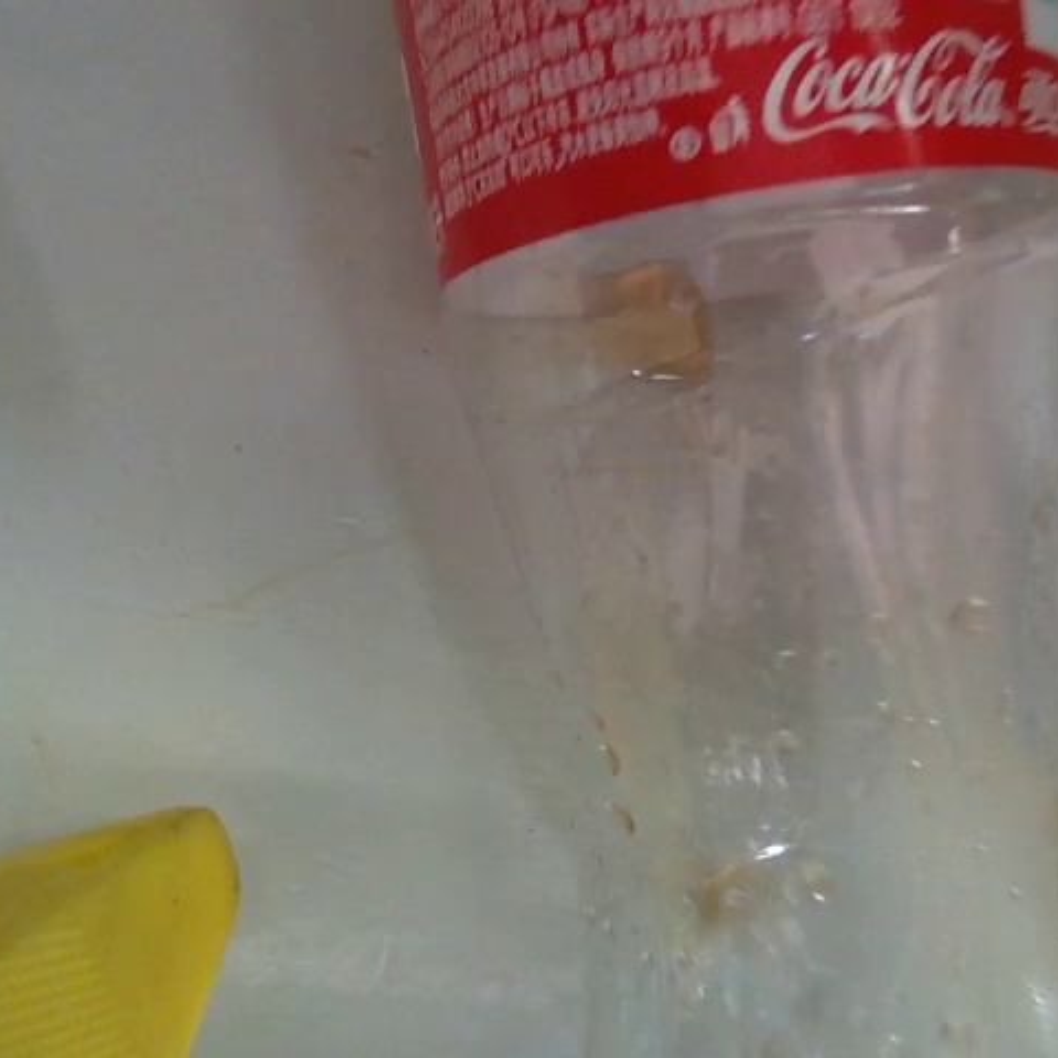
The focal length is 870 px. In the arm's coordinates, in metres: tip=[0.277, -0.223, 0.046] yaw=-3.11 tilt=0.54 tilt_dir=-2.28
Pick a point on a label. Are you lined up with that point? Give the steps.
Label: pixel (567, 115)
Where the gripper would land: (585, 768)
Offset right in the picture ≈ -0.014 m
Offset up in the picture ≈ 0.069 m
Picture right, in the arm's axes = (cos(yaw), sin(yaw)) = (cos(-3.11), sin(-3.11)) = (-1.000, -0.032)
Picture up, in the arm's axes = (-sin(yaw), cos(yaw)) = (0.032, -1.000)
Move = offset right × picture right + offset up × picture up = -0.014 × (-1.000, -0.032) + 0.069 × (0.032, -1.000) = (0.016, -0.069) m
Target = tip + move = (0.277, -0.223) + (0.016, -0.069) = (0.293, -0.292) m
Length of the move = √(0.016² + (-0.069)²) = 0.071 m
Lined up (within 0.02 m)? 0.071 ≥ 0.02, so no
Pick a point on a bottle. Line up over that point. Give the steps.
Bottle: pixel (840, 750)
Where the gripper would land: (585, 768)
Offset right in the picture ≈ 0.034 m
Offset up in the picture ≈ 0.001 m
Picture right, in the arm's axes = (cos(yaw), sin(yaw)) = (cos(-3.11), sin(-3.11)) = (-1.000, -0.032)
Picture up, in the arm's axes = (-sin(yaw), cos(yaw)) = (0.032, -1.000)
Move = offset right × picture right + offset up × picture up = 0.034 × (-1.000, -0.032) + 0.001 × (0.032, -1.000) = (-0.034, -0.002) m
Target = tip + move = (0.277, -0.223) + (-0.034, -0.002) = (0.243, -0.225) m
Length of the move = √((-0.034)² + (-0.002)²) = 0.034 m
Already lined up (within 0.02 m)? 0.034 ≥ 0.02, so no
